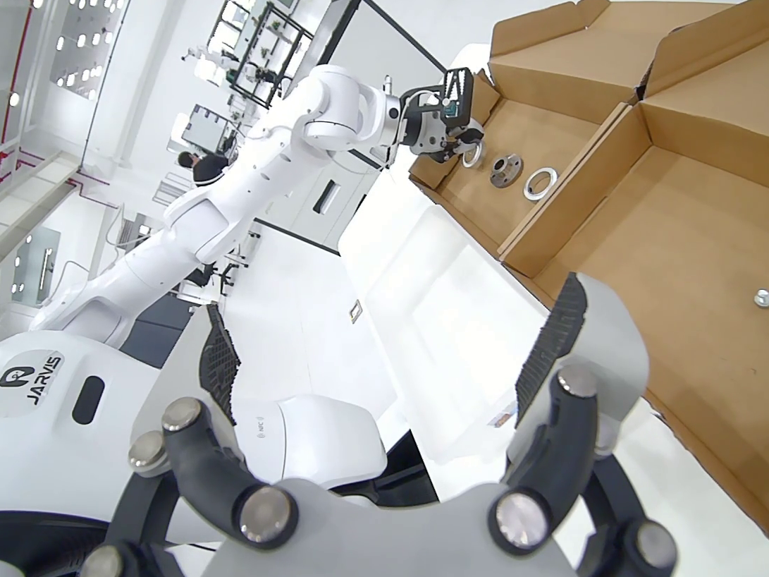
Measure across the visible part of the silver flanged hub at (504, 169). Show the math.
Real span ≈ 5.6 cm
Edges: (492, 183), (518, 156)
Span in the image = √((518 - 492)² + (183 - 156)²) = 37 px
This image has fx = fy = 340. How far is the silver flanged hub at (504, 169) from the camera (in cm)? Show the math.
Distance from the camera = focal length · real span / span in the image = 340 · 5.6 / 37 = 51.5 cm
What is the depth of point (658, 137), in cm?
34.3
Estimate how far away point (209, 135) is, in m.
4.734
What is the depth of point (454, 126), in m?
0.457
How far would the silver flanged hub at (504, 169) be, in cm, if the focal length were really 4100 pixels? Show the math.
Distance from the camera = focal length · real span / span in the image = 4100 · 5.6 / 37 = 620.5 cm
